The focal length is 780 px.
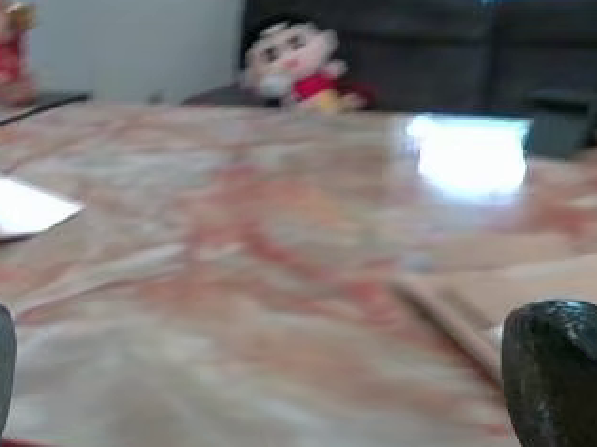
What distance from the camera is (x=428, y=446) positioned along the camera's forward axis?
0.325 m

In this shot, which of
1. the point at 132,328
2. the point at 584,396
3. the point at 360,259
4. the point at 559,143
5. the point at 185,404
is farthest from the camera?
the point at 559,143

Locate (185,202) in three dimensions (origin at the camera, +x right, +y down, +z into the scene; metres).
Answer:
(-0.095, -0.018, 0.645)

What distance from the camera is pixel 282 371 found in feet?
1.239

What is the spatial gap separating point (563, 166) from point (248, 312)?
1.681ft

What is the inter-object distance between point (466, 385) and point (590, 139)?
1.948 feet

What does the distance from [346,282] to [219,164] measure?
33.7 centimetres

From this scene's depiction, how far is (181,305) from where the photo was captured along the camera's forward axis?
44.8cm

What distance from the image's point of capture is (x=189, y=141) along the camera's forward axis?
89.0 cm

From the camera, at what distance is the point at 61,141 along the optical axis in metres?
0.876

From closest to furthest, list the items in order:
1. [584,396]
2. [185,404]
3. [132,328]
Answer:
[584,396]
[185,404]
[132,328]

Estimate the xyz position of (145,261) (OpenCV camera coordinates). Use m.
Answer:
(-0.102, 0.025, 0.509)

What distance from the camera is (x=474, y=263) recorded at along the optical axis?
52.0cm

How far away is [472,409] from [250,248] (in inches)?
8.93

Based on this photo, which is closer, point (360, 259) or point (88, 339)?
point (88, 339)

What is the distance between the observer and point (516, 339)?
0.101m

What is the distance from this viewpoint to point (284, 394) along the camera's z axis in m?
0.358

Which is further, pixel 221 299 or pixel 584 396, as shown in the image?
pixel 221 299

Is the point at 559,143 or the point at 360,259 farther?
the point at 559,143

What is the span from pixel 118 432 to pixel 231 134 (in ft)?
2.081

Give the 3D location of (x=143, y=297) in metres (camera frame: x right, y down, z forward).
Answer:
(-0.093, 0.044, 0.455)

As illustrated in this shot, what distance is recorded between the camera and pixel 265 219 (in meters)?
0.602

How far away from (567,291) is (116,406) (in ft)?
0.846
